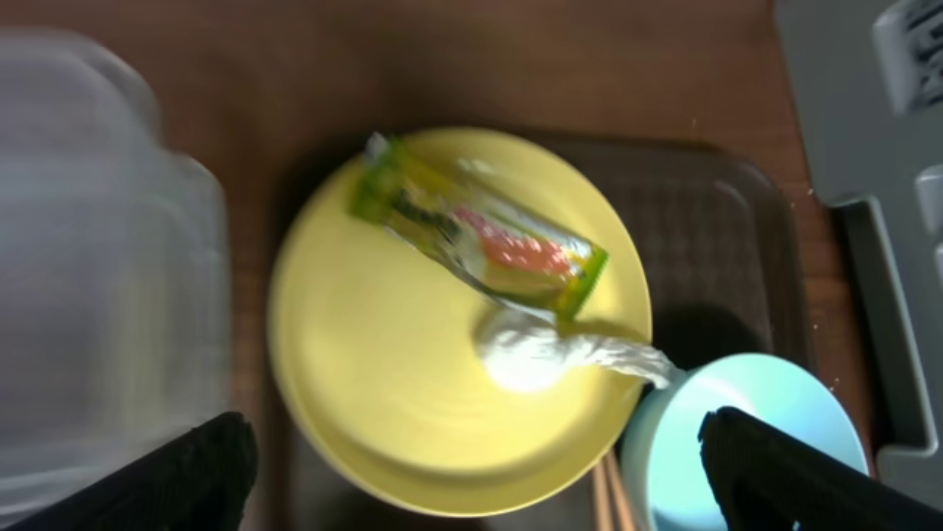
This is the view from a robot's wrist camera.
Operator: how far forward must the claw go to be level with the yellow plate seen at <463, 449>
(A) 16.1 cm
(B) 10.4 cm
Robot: B
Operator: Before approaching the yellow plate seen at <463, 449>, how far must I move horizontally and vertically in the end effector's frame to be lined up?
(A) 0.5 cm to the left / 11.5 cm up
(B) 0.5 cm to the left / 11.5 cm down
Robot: B
